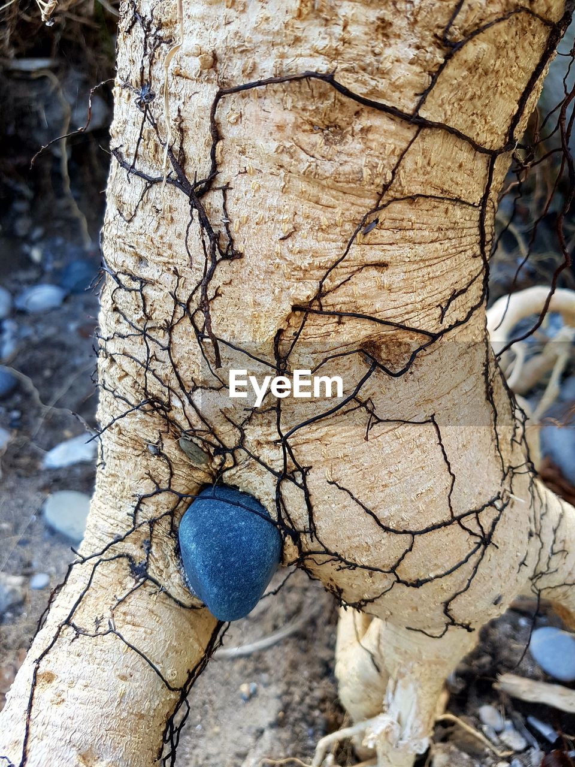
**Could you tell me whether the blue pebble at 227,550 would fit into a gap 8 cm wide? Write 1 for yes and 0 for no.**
1

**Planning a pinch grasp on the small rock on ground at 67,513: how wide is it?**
3.5 cm

